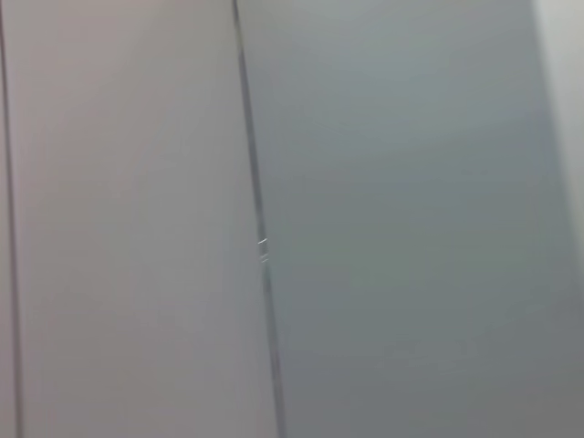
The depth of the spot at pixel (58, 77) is 54 cm.
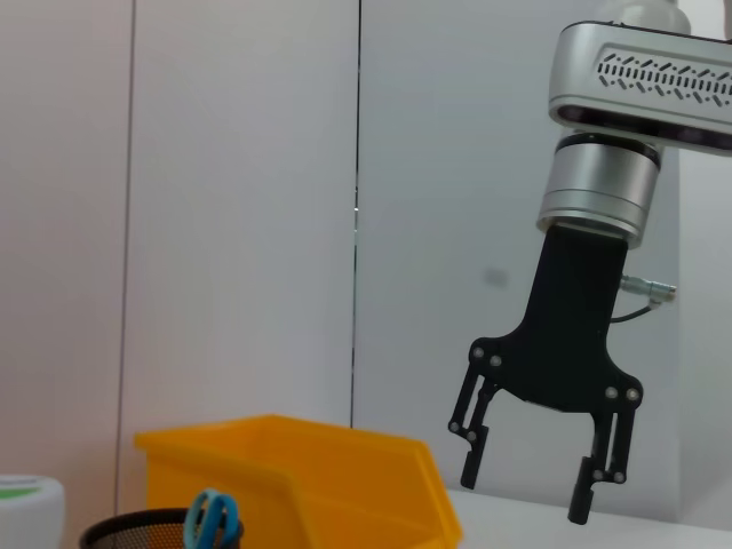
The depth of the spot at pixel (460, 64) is 90 cm.
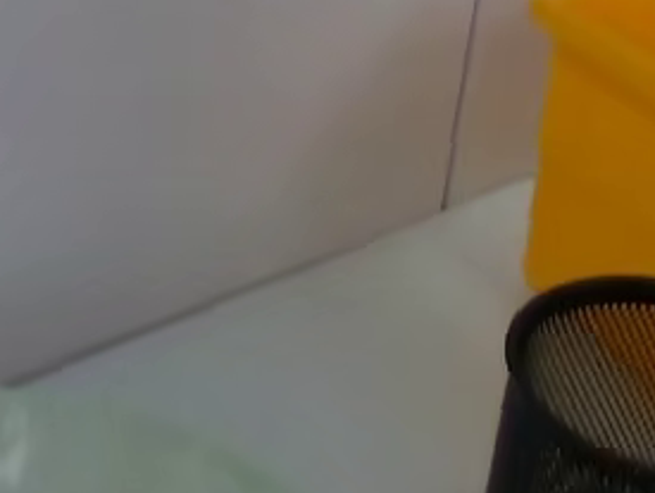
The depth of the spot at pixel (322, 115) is 54 cm.
